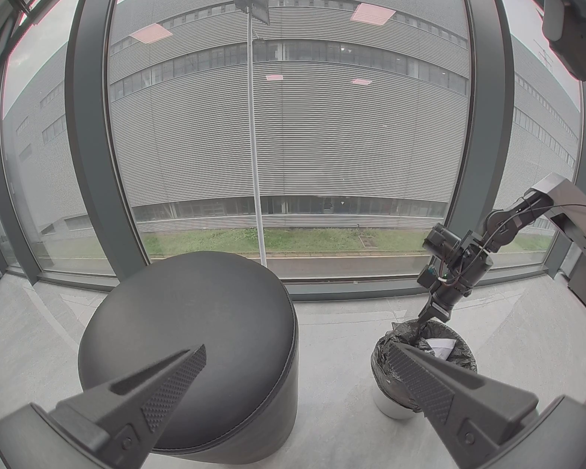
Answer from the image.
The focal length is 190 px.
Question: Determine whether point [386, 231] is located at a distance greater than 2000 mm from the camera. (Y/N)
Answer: N

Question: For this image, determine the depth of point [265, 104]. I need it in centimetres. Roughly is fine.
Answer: 57 cm

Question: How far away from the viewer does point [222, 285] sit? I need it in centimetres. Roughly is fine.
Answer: 27 cm

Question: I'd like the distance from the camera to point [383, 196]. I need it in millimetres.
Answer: 707 mm

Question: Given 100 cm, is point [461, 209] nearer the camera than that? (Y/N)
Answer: Y

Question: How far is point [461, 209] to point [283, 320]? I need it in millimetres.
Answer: 853 mm

